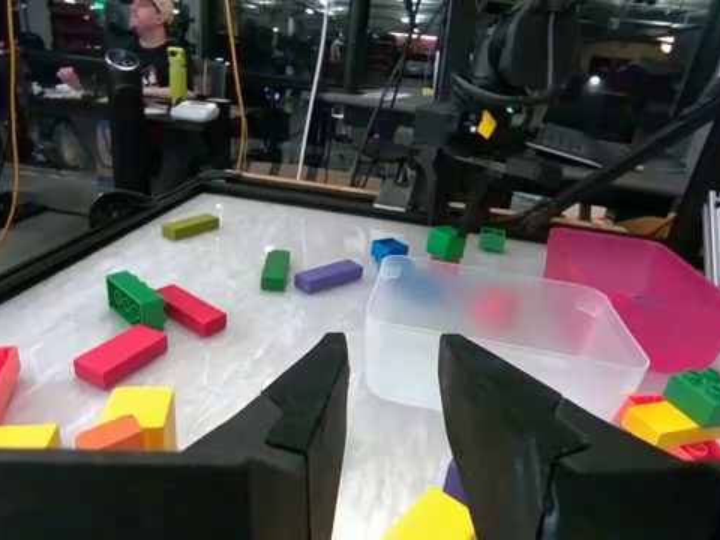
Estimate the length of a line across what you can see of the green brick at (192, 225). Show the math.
Real size ≈ 7.2 cm
Edges: (162, 234), (217, 219)
Apparent size = √((217 - 162)² + (234 - 219)²) = 57 px
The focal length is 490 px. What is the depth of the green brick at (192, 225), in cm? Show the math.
Distance = focal length · real size / apparent size = 490 · 7.2 / 57 = 61.9 cm
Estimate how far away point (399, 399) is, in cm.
35.5
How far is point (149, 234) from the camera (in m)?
0.601
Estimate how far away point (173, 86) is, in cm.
204.3
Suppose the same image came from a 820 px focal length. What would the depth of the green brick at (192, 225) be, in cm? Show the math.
Distance = focal length · real size / apparent size = 820 · 7.2 / 57 = 103.6 cm
